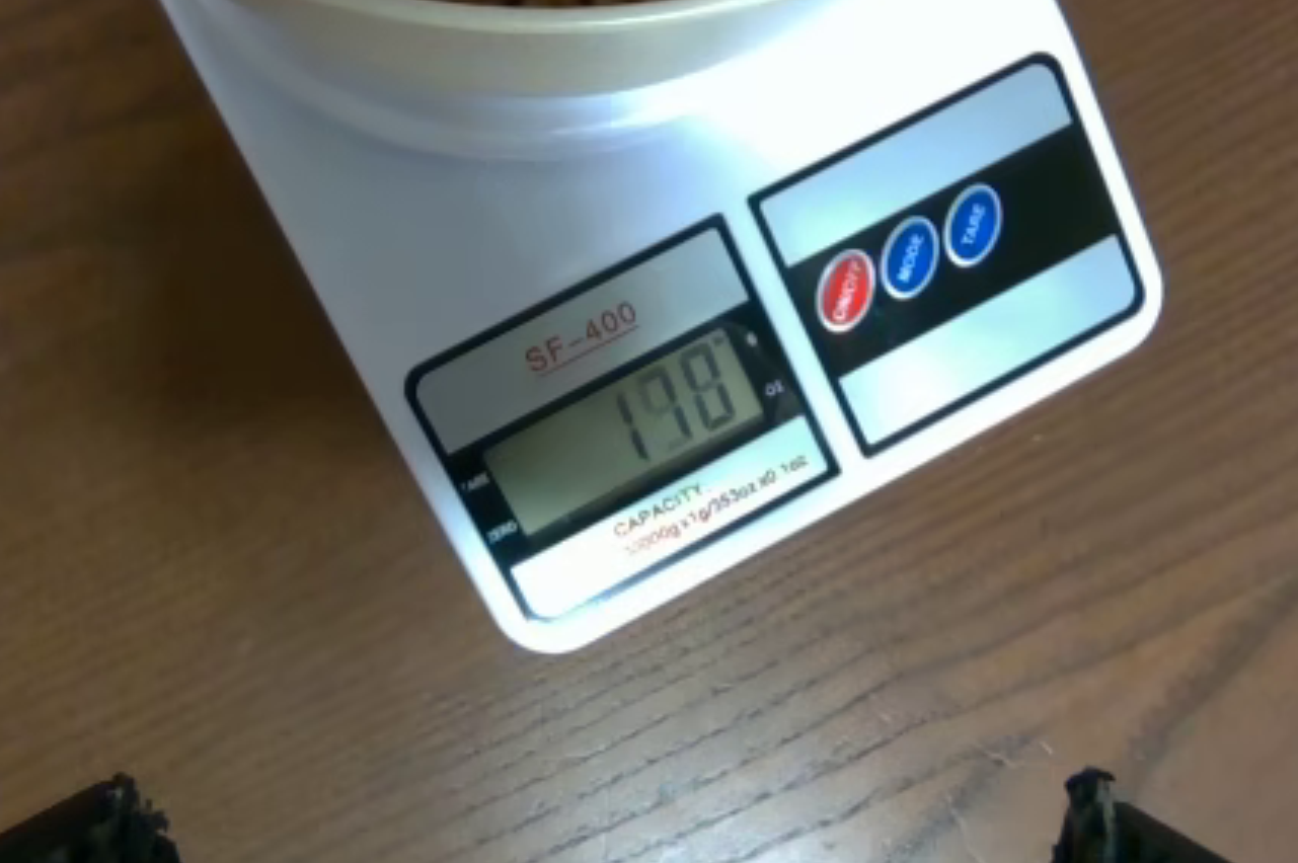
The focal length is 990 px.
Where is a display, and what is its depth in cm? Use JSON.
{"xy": [676, 408], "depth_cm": 18.9}
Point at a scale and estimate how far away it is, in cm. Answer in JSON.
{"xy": [703, 290], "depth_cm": 18.6}
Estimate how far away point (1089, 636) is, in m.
0.219
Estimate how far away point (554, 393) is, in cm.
18.5
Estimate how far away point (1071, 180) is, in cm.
19.4
